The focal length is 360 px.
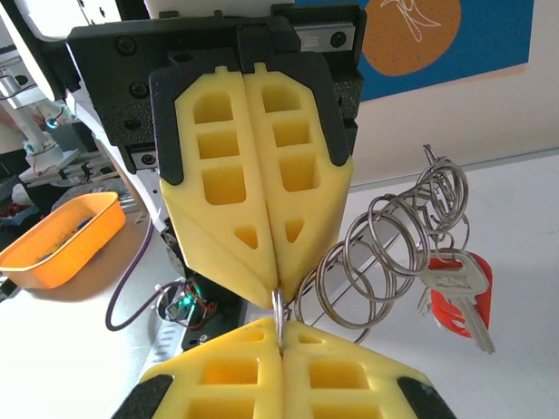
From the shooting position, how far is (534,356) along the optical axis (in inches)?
13.27

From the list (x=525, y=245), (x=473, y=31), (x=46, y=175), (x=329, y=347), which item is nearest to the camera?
(x=329, y=347)

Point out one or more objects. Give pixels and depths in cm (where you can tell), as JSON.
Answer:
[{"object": "keyring", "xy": [390, 250]}, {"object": "orange bin", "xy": [59, 236], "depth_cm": 77.8}, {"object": "red tag", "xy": [482, 300]}]

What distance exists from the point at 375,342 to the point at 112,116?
364 mm

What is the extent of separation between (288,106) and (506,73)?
0.676m

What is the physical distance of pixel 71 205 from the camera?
806 millimetres

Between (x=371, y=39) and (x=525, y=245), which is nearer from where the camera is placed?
(x=525, y=245)

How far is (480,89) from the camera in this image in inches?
24.97

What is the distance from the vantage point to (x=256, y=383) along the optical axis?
0.071 m

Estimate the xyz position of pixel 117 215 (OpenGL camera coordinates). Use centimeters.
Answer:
(-34.4, -1.3, -75.4)

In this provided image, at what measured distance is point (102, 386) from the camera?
445 mm

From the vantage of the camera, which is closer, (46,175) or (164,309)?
(164,309)

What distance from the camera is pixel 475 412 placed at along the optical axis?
31.3 cm

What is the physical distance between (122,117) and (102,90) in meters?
0.012

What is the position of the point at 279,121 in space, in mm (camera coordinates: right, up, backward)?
(0, 24, -97)

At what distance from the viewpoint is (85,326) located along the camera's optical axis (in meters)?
0.548

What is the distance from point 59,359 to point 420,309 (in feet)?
1.624

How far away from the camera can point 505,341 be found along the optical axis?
356 mm
